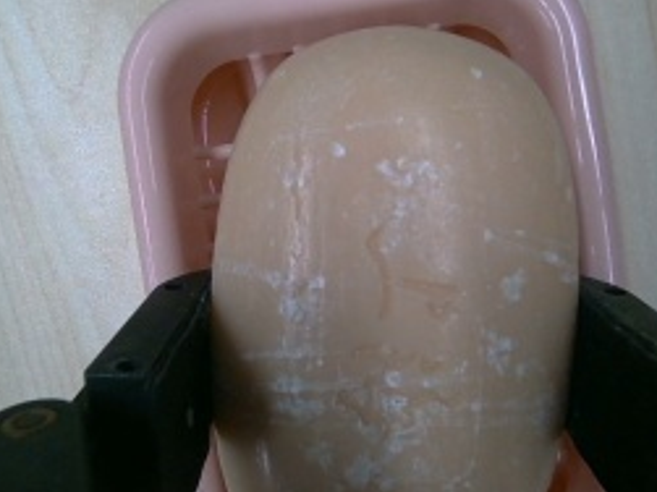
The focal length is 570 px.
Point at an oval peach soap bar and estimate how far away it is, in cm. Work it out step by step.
Position in the image: (393, 312)
Edges: (212, 299), (574, 307)
Apparent span = √((574 - 212)² + (307 - 299)²) = 362 px
Physical span ≈ 5.0 cm
Depth = focal length · physical span / apparent span = 570 · 5.0 / 362 = 7.9 cm
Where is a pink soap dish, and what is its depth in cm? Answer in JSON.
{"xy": [226, 30], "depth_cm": 9.7}
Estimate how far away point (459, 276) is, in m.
0.072
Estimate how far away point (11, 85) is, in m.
0.131
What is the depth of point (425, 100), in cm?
7.2
